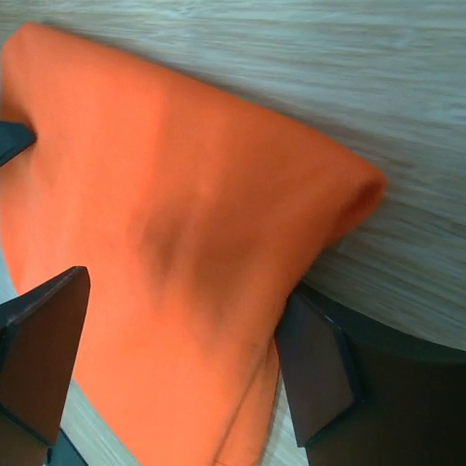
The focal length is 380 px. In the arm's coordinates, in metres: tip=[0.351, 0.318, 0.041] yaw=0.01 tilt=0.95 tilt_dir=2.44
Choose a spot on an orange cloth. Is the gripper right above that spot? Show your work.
Orange cloth: pixel (197, 201)
Where the gripper would land: (193, 271)
Error right in the picture ≈ -0.001 m
Error up in the picture ≈ 0.029 m
Picture right, in the arm's axes = (cos(yaw), sin(yaw)) = (cos(0.01), sin(0.01)) = (1.000, 0.010)
Picture up, in the arm's axes = (-sin(yaw), cos(yaw)) = (-0.010, 1.000)
Move = error right × picture right + error up × picture up = -0.001 × (1.000, 0.010) + 0.029 × (-0.010, 1.000) = (-0.001, 0.029) m
New position = tip + move = (0.351, 0.318) + (-0.001, 0.029) = (0.350, 0.347) m
Distance to move = √((-0.001)² + 0.029²) = 0.029 m
Lined up (within 0.02 m)? 0.029 ≥ 0.02, so no
